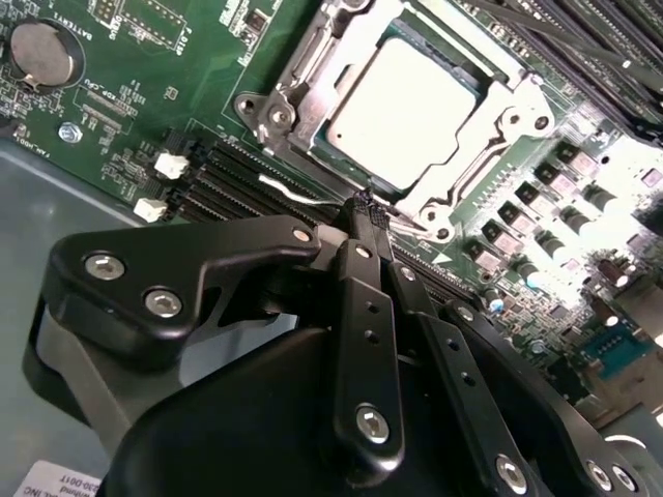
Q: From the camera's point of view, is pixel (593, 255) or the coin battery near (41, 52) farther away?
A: Pixel (593, 255).
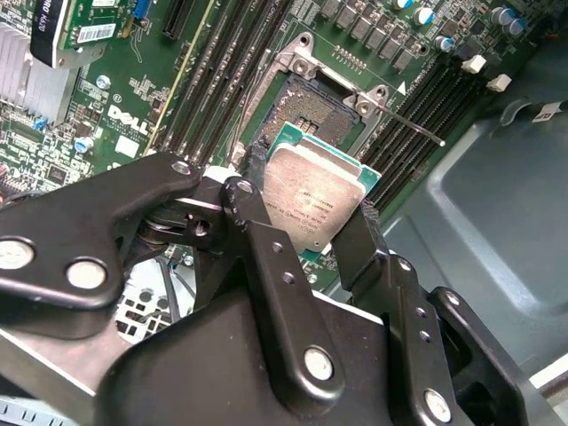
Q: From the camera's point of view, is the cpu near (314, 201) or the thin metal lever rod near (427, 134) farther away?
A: The thin metal lever rod.
